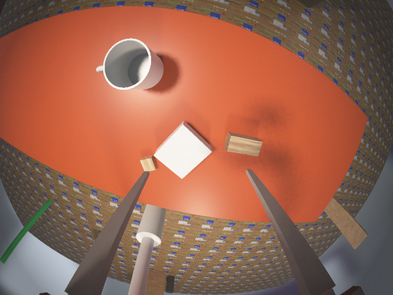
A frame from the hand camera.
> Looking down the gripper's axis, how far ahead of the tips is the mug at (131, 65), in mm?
195
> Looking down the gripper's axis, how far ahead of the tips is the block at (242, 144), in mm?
170
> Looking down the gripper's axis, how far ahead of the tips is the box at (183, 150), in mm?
161
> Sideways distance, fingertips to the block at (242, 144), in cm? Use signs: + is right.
10
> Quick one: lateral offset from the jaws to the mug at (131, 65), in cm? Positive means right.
-14
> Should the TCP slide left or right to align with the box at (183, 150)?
left
